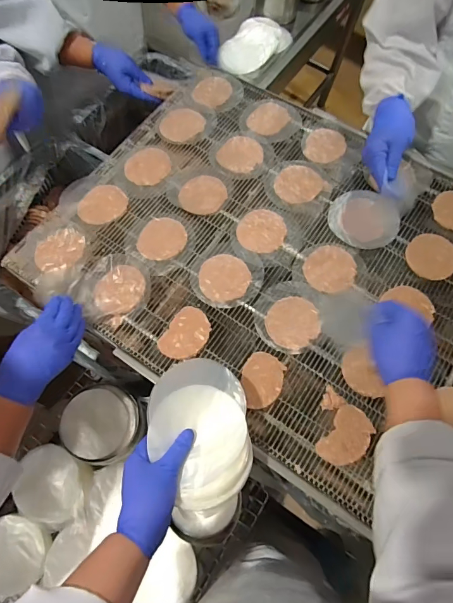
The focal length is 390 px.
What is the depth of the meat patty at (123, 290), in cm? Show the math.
Endpoints: (93, 290), (145, 289)
Physical size ~ 8.6 cm
Size in the image = sqrt((145 - 93)**2 + (290 - 289)**2) = 52 px
Distance = focal length * physical size / size in the image = 390 * 8.6 / 52 = 64.5 cm
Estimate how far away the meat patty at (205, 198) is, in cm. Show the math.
Endpoints: (177, 195), (227, 195)
Physical size ~ 9.1 cm
Size in the image = 227 - 177 = 50 px
Distance = focal length * physical size / size in the image = 390 * 9.1 / 50 = 71.0 cm
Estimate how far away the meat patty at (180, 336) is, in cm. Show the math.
Endpoints: (202, 311), (170, 359)
Physical size ~ 9.1 cm
Size in the image = sqrt((202 - 170)**2 + (359 - 311)**2) = 58 px
Distance = focal length * physical size / size in the image = 390 * 9.1 / 58 = 61.2 cm
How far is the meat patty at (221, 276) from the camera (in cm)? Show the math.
Endpoints: (197, 278), (252, 278)
Physical size ~ 9.1 cm
Size in the image = 252 - 197 = 55 px
Distance = focal length * physical size / size in the image = 390 * 9.1 / 55 = 64.5 cm
